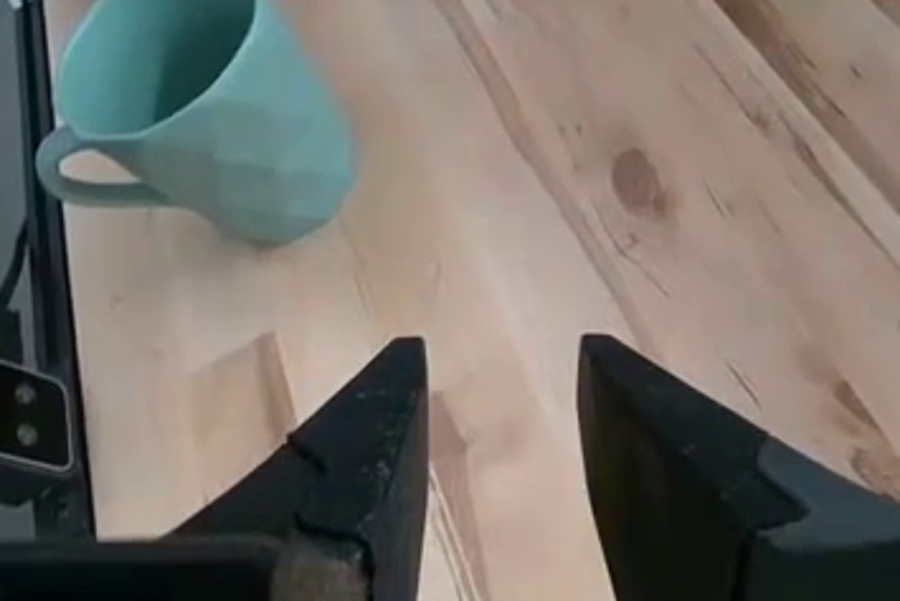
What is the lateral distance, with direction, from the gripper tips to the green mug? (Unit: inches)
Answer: 4.3 inches to the left.
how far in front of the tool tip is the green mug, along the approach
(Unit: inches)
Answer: 9.8 inches.
